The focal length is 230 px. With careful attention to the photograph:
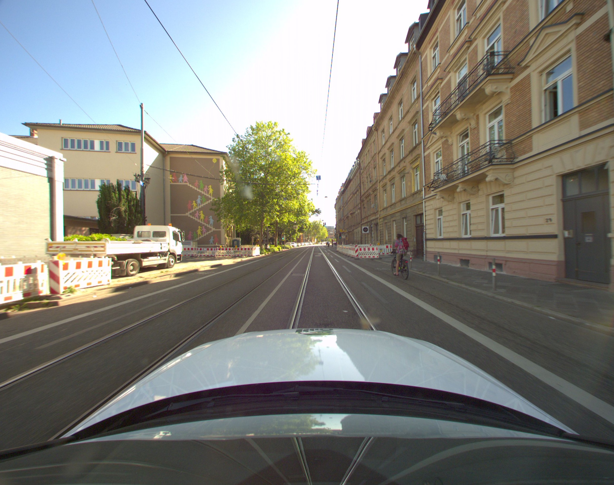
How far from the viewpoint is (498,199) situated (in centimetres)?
1032

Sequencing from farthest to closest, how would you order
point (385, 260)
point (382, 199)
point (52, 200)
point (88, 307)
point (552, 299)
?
1. point (382, 199)
2. point (385, 260)
3. point (52, 200)
4. point (88, 307)
5. point (552, 299)

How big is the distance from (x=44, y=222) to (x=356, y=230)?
127 ft

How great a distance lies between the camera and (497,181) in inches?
358

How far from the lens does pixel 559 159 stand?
281 inches

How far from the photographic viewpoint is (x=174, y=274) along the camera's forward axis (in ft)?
37.5

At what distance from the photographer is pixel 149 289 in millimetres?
7960

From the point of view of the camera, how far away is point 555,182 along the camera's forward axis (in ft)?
24.2

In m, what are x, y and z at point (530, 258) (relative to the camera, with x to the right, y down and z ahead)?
(7.82, 0.63, 8.18)

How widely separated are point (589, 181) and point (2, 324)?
15.7 m

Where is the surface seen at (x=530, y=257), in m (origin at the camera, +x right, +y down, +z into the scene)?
(7.82, 0.59, 8.19)

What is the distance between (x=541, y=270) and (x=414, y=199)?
10.6 meters

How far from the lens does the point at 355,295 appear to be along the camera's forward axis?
6.44m

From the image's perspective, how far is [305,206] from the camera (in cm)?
3815

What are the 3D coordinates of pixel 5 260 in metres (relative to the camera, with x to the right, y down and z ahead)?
(-11.95, 0.74, 8.98)

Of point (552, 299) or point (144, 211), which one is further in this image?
point (144, 211)

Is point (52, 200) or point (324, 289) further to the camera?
point (52, 200)

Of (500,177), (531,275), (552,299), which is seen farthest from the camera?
(500,177)

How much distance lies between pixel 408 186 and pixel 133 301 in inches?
740

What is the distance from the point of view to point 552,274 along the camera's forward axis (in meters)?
7.40

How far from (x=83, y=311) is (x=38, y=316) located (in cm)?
83

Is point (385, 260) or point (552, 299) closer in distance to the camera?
point (552, 299)

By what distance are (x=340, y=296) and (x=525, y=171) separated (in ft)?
26.9
